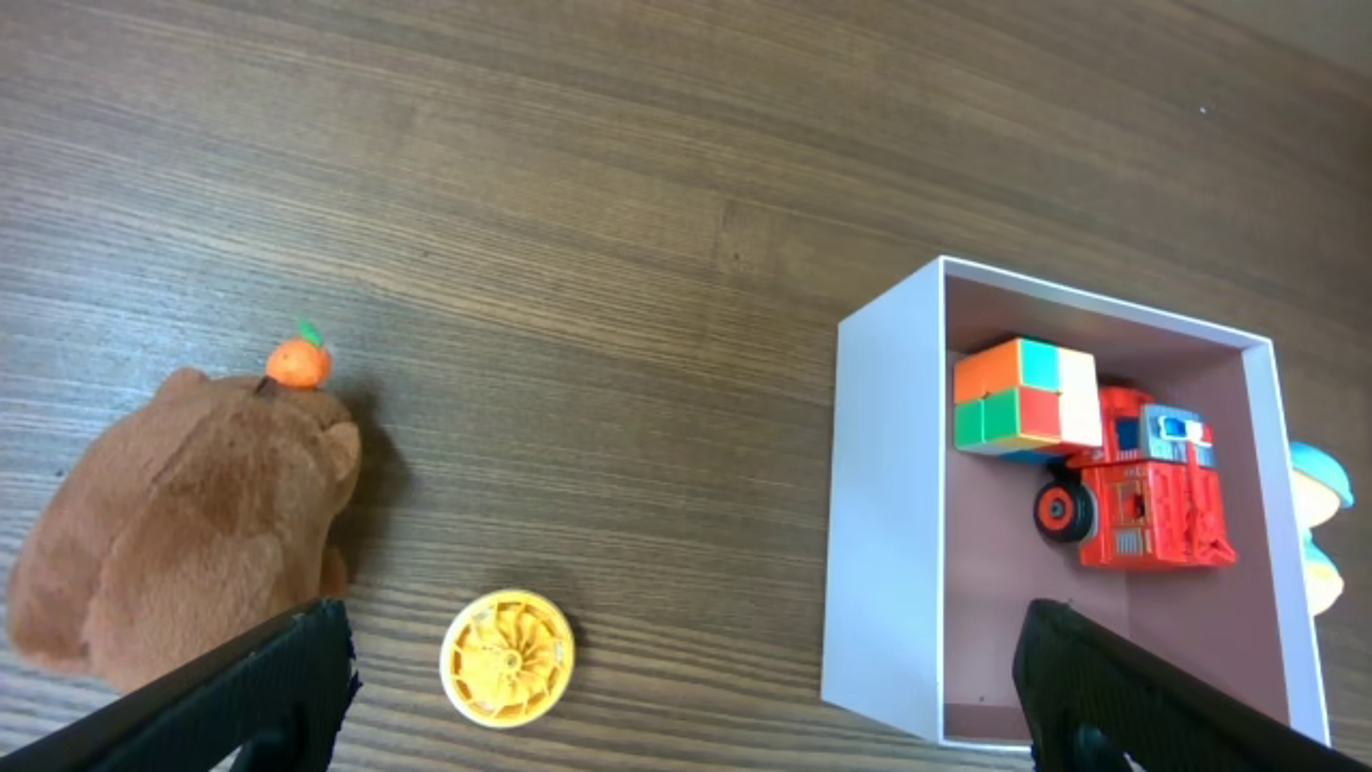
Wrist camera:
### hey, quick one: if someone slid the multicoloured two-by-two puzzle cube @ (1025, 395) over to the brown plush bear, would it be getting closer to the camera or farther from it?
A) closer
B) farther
A

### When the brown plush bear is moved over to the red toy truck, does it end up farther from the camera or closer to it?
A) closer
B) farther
B

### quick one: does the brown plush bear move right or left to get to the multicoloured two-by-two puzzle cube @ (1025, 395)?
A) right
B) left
A

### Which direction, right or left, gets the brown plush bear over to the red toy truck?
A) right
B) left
A

